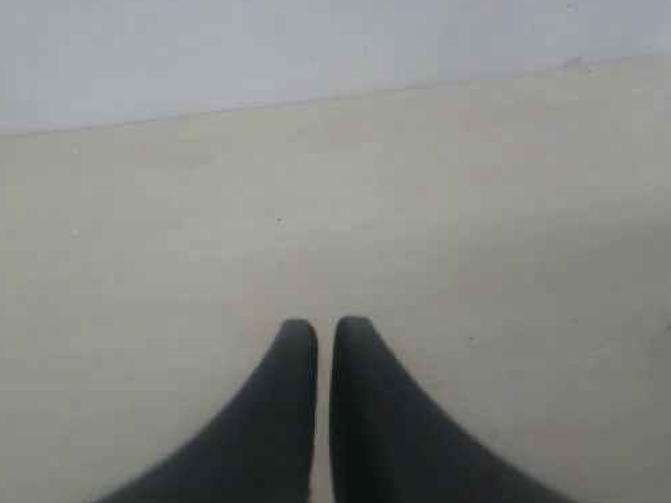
nearest to cam (the bare beige table located at (169, 266)|the spot at (667, 420)): The spot at (667, 420).
viewer distance to the spot at (344, 47): 0.651 metres.
Euclidean distance the spot at (667, 420) to the bare beige table located at (169, 266): 0.312 metres.
depth at the spot at (408, 437): 0.078 metres.
